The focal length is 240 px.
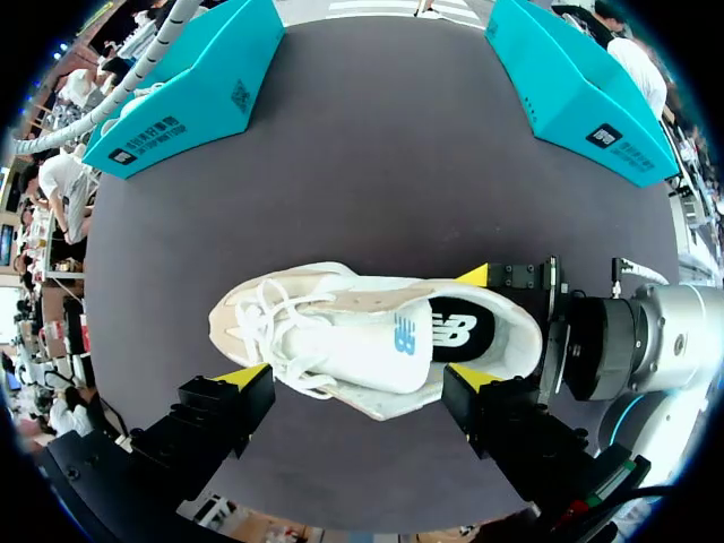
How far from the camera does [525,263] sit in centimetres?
22.8

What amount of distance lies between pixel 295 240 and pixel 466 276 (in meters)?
0.177

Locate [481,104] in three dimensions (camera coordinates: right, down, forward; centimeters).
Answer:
(16.9, -24.0, 23.7)

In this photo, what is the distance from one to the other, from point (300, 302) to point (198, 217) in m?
0.231

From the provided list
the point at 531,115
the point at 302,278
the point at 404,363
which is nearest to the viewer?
the point at 404,363

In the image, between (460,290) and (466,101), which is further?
(466,101)

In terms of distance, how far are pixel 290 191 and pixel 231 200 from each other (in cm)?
8.3

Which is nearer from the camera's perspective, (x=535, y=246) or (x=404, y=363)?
(x=404, y=363)

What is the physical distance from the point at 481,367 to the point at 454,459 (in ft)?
0.563

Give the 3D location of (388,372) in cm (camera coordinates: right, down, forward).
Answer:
(1.8, 6.0, 14.2)

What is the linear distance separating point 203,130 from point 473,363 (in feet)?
1.413

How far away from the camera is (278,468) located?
24.5 cm

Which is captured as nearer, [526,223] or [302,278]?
[302,278]

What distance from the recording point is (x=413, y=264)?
24.0cm

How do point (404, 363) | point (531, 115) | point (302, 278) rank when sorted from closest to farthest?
point (404, 363)
point (302, 278)
point (531, 115)

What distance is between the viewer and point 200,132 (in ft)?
0.788

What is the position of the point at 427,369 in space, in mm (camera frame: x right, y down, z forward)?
(43, 59, 140)

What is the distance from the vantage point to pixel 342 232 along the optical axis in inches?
9.73

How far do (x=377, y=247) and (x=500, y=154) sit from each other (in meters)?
0.201

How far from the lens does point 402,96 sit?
0.246 metres

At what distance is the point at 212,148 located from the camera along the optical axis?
269 millimetres

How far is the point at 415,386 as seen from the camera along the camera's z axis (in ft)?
0.463

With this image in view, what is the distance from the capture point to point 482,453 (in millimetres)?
59
